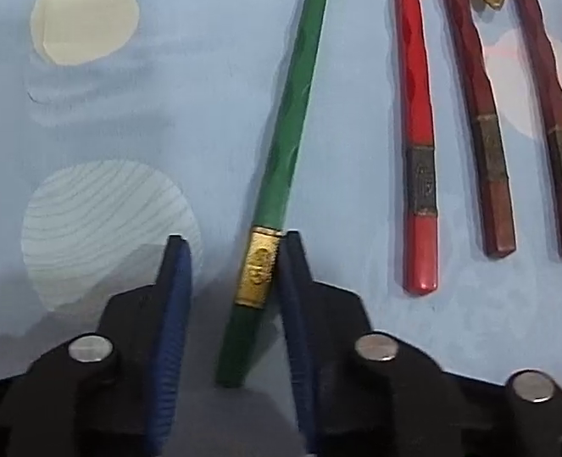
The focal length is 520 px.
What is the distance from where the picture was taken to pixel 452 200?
0.455 feet

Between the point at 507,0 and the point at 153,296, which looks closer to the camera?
the point at 153,296

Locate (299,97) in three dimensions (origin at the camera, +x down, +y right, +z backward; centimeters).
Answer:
(-3.6, 0.5, -14.1)

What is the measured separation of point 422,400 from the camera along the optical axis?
0.242 feet

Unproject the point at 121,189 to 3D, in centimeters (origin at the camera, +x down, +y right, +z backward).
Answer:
(-0.9, -4.2, -13.2)

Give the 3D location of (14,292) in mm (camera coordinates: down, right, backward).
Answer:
(20, -69, -124)

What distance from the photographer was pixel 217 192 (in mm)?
134

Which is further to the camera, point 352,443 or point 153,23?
point 153,23

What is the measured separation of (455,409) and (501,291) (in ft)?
0.236

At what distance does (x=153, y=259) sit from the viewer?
12.9 centimetres

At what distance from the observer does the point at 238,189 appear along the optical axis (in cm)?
13.5

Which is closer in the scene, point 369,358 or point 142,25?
point 369,358

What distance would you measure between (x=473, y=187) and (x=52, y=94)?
0.123 metres

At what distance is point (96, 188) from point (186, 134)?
28 mm

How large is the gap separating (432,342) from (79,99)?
11.7 cm

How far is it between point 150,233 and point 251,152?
34 mm

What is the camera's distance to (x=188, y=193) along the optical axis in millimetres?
134

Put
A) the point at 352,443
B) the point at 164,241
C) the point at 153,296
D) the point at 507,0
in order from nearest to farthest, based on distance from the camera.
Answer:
the point at 352,443
the point at 153,296
the point at 164,241
the point at 507,0

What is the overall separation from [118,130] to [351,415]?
98 millimetres

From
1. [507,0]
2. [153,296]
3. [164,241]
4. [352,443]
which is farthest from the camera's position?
[507,0]

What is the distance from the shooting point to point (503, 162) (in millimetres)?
138

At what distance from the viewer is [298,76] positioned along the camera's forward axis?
0.468 ft

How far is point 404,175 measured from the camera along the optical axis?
13.9 centimetres
